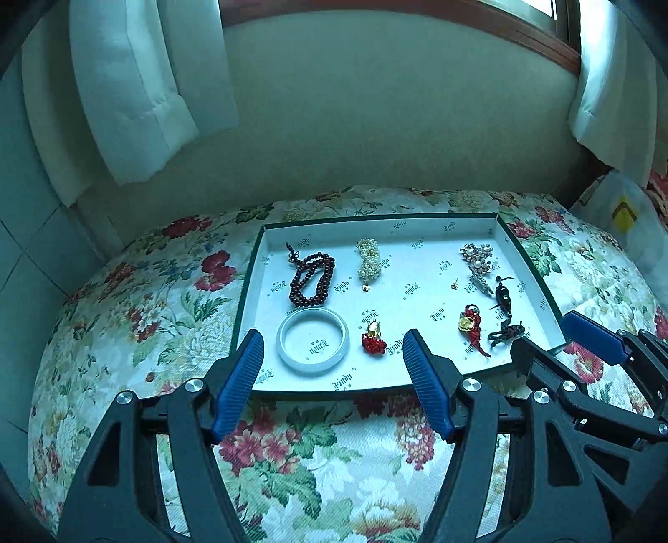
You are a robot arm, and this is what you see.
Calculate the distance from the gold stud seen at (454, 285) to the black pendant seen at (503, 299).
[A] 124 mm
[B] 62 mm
[B]
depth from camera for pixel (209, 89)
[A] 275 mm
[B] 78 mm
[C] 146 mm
[A]
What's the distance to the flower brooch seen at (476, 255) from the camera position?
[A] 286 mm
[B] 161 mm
[A]
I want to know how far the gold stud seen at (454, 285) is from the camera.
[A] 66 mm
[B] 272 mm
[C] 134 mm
[B]
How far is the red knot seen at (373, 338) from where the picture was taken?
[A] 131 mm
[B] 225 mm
[B]
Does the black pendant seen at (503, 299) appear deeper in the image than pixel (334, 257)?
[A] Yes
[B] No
[B]
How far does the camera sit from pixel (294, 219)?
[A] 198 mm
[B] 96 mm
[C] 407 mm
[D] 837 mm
[C]
